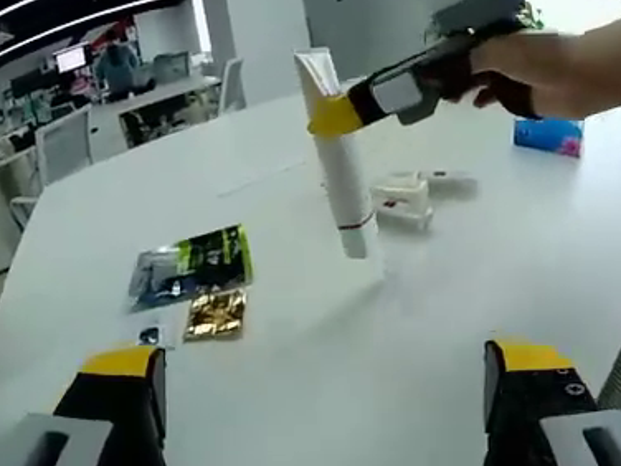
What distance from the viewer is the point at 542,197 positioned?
0.406 metres

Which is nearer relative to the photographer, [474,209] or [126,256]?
[474,209]

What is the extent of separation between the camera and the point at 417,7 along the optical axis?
2457 millimetres

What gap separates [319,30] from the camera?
3608 mm

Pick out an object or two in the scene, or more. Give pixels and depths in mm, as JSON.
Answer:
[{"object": "blue box", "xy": [549, 136], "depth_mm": 492}, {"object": "white table", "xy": [336, 336], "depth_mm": 301}]

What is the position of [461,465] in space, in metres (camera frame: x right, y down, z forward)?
(0.096, 0.160, 0.180)

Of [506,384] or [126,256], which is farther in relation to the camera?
[126,256]

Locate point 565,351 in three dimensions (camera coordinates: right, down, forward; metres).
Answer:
(0.209, 0.108, 0.223)

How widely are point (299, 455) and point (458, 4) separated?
31.4cm

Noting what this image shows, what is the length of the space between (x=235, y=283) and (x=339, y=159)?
19.1 centimetres

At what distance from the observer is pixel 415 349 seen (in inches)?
10.71

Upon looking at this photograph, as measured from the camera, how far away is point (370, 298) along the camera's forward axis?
0.333m

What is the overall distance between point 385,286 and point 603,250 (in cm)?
26.2

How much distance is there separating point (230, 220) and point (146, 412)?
439mm

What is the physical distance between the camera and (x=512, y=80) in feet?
0.656

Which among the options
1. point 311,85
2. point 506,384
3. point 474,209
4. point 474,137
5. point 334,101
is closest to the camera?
point 506,384

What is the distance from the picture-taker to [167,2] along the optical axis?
15.713ft

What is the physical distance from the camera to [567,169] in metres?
0.453
